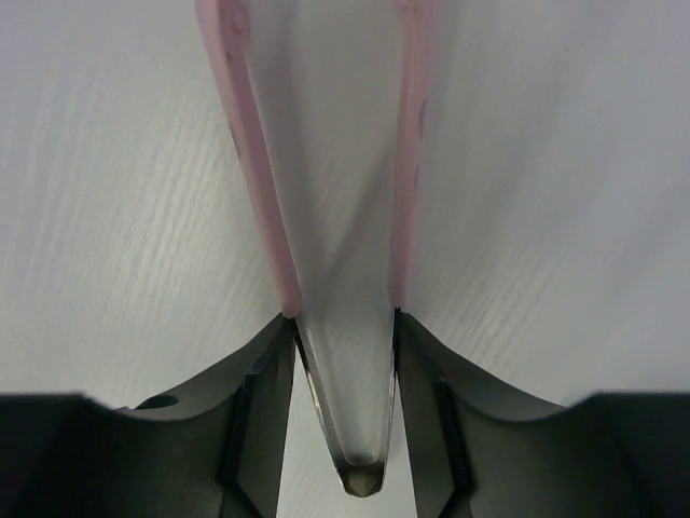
lens-to-surface at (529,158) distance = 127 millimetres
the surface at (430,418) compared to the surface at (415,19), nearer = the surface at (430,418)
estimated depth of the surface at (674,362) = 151 millimetres
the surface at (430,418) distance from the surface at (415,19) = 103 millimetres
straight-line distance the surface at (529,158) to the surface at (634,72) = 35 millimetres
distance between the surface at (674,362) and the surface at (127,151) = 200 millimetres
lens-to-surface at (127,151) distance = 130 millimetres
sensor-to-surface at (634,72) distance = 118 millimetres
